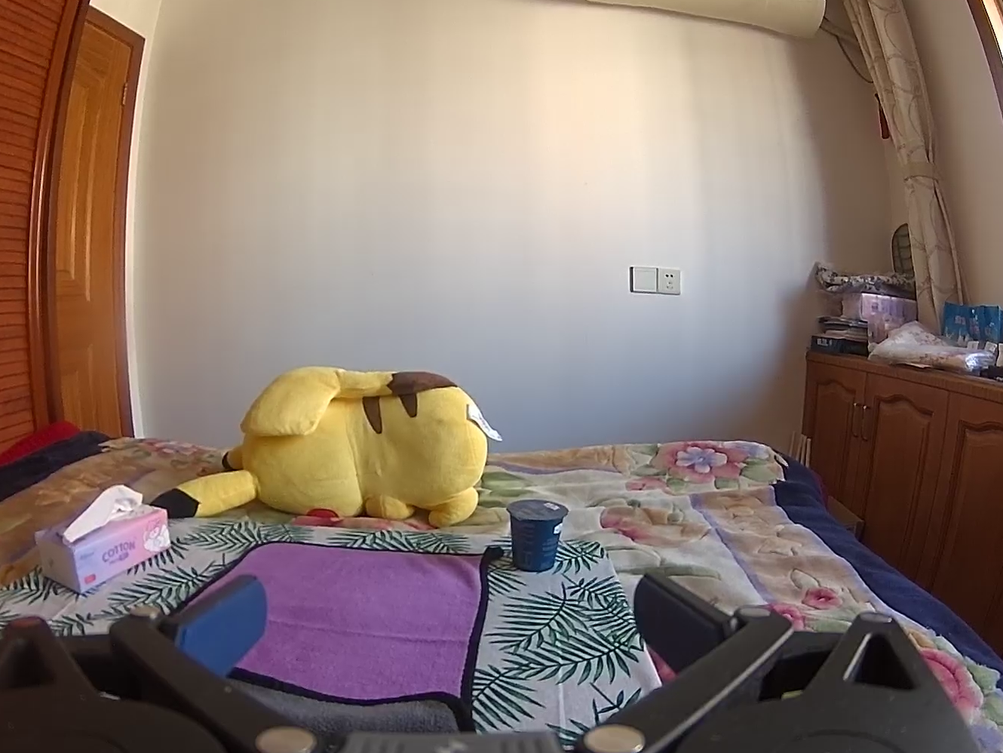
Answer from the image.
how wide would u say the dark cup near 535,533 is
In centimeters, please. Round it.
about 5 cm
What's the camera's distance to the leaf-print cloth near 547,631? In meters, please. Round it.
about 0.48 m
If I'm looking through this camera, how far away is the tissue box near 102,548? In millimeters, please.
about 521 mm
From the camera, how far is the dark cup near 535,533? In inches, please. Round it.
about 23 in
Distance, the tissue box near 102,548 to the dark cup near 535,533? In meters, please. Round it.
about 0.48 m
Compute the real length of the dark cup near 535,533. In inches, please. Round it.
about 3 in
